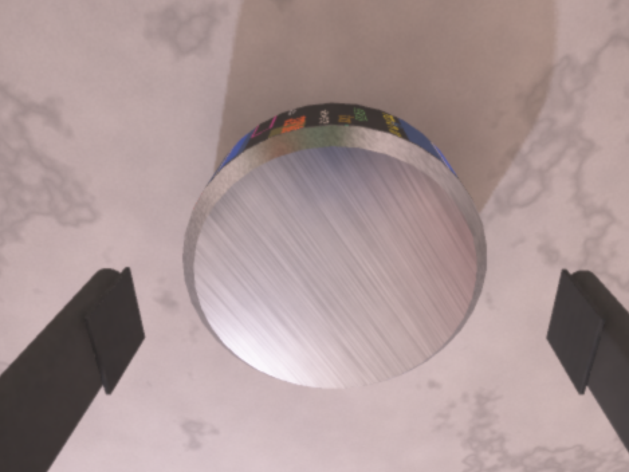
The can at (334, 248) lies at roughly 12.8 cm from the camera.
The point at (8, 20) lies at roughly 13.9 cm from the camera.
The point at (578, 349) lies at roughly 8.5 cm from the camera.
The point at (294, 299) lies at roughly 13.5 cm from the camera.
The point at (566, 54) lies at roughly 13.6 cm from the camera.
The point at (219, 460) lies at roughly 21.7 cm from the camera.
